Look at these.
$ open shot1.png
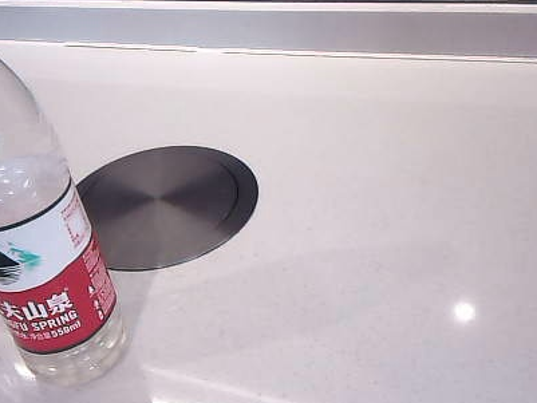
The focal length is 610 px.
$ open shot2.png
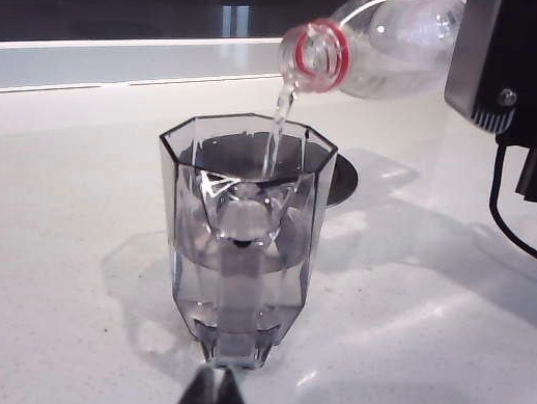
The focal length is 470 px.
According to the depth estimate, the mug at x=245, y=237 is nineteen centimetres from the camera.
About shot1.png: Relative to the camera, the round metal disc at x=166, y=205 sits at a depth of forty-nine centimetres.
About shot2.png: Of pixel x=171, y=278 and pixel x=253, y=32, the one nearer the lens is pixel x=171, y=278.
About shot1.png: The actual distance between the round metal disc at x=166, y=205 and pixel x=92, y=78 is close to twenty-nine centimetres.
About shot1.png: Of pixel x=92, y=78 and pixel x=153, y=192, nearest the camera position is pixel x=153, y=192.
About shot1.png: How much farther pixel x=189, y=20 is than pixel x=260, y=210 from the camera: twenty-five centimetres.
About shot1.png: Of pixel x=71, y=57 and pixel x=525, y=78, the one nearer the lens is pixel x=525, y=78.
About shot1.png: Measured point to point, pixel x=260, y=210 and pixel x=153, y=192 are ten centimetres apart.
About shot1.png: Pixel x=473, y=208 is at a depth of forty-six centimetres.
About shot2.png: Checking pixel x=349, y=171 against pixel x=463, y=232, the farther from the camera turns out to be pixel x=349, y=171.
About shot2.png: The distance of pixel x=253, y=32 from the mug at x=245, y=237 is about sixty centimetres.
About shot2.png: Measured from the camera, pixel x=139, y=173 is forty-one centimetres away.
